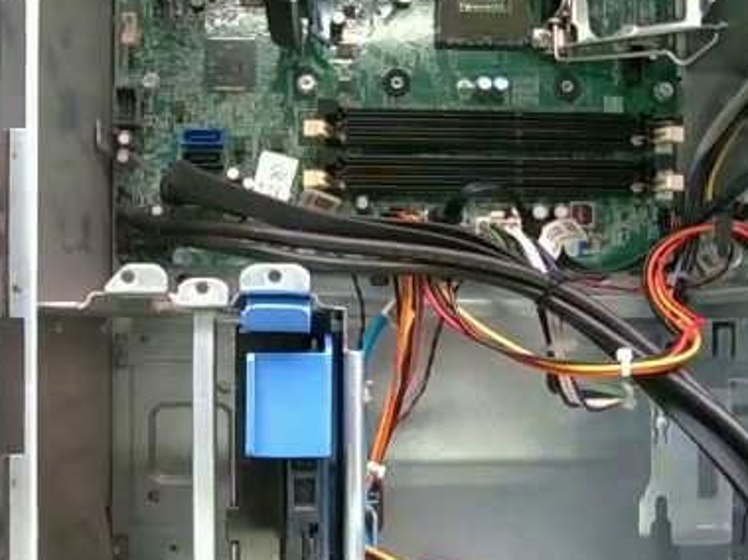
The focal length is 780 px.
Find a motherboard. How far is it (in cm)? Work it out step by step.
Pixel: (332, 6)
Edges: (116, 49), (641, 56)
Size in the image = sqrt((641 - 116)**2 + (56 - 49)**2) = 525 px
Physical size ~ 22.2 cm
Distance = focal length * physical size / size in the image = 780 * 22.2 / 525 = 33.0 cm
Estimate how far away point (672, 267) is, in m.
0.33
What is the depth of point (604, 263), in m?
0.34
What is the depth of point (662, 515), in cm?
30.3
